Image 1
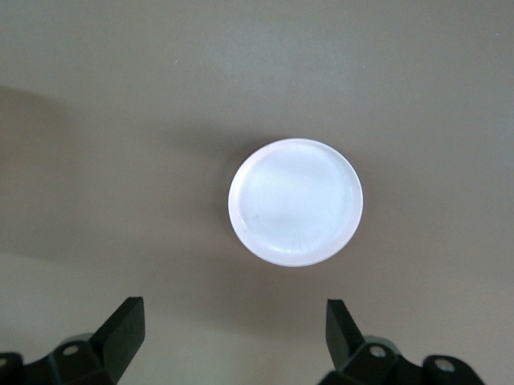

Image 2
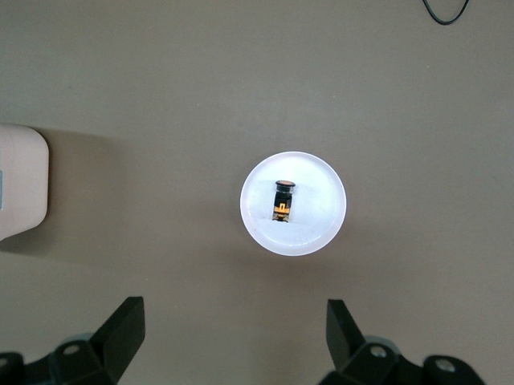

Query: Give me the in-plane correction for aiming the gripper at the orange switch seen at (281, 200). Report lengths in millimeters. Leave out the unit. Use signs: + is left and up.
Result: -54, 6
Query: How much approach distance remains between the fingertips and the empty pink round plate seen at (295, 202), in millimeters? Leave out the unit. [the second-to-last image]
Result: 282
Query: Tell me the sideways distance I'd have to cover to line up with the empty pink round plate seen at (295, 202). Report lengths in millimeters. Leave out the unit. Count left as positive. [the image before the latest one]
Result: -65
